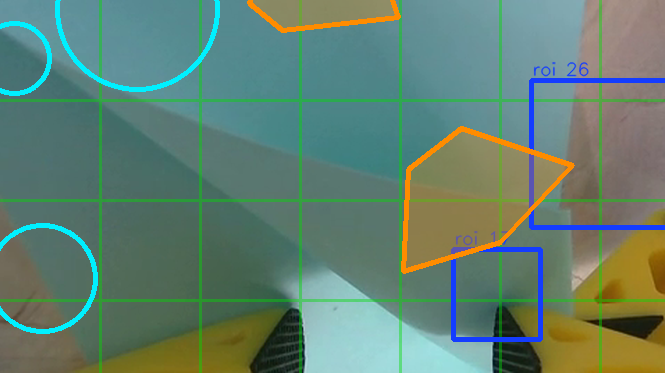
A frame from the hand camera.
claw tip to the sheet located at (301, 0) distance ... 5.7 centimetres
